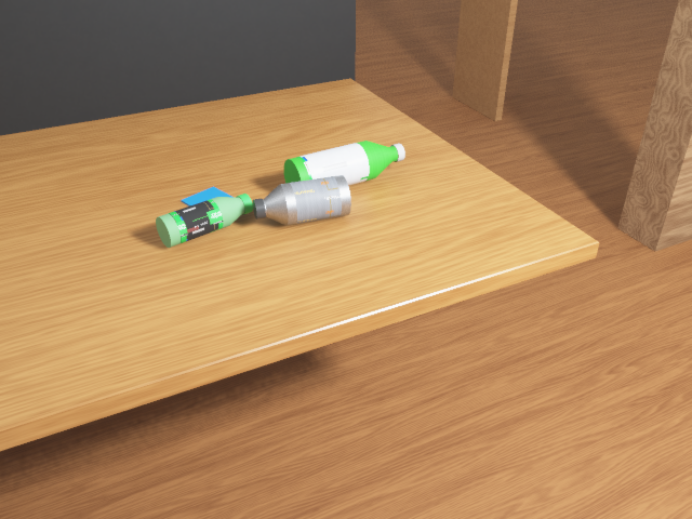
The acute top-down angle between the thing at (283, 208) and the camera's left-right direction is 18 deg.
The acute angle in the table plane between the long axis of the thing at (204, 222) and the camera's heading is 52 deg.
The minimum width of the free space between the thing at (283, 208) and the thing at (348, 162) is 1.0cm.
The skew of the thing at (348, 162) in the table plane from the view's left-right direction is 30 deg.
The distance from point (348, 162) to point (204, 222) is 25.6cm.
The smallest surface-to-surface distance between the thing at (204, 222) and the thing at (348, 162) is 8.3cm.
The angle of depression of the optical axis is 34 deg.
